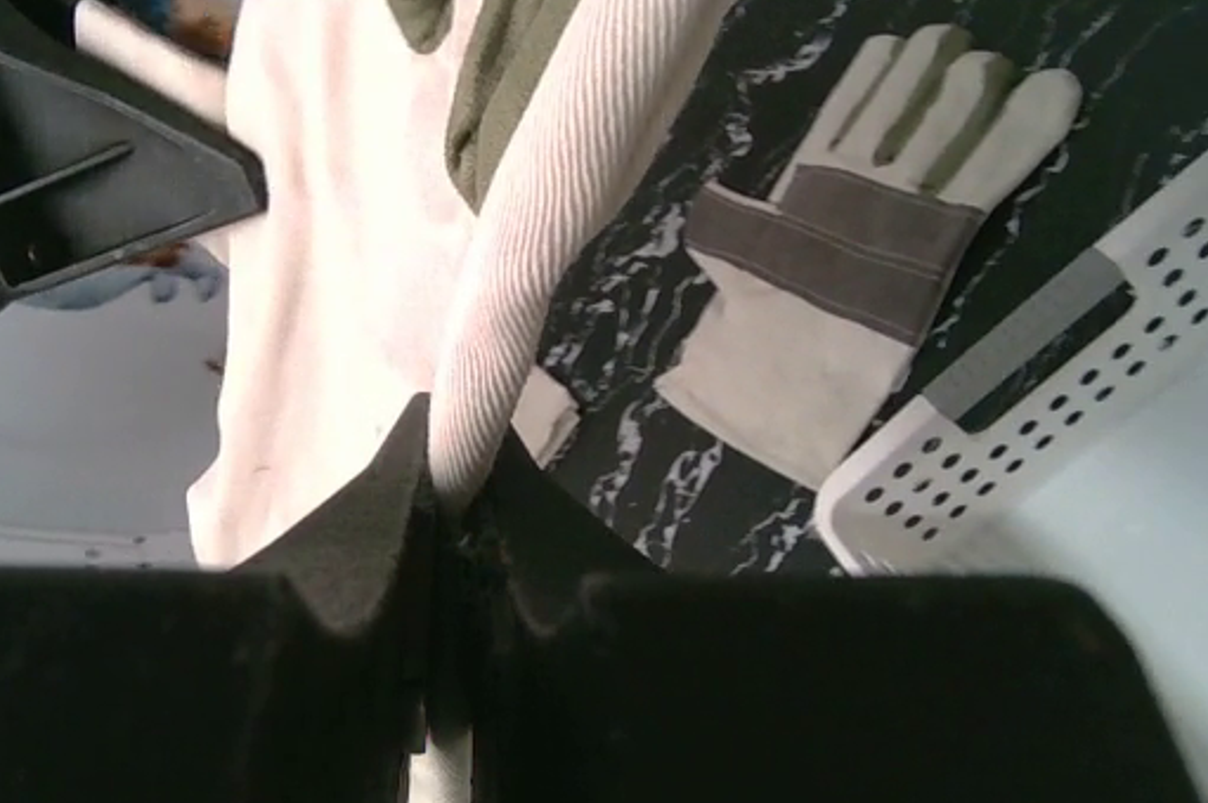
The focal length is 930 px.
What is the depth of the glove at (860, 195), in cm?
51.1
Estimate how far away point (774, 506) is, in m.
0.475
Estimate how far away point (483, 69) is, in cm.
10.8
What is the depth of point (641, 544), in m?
0.524
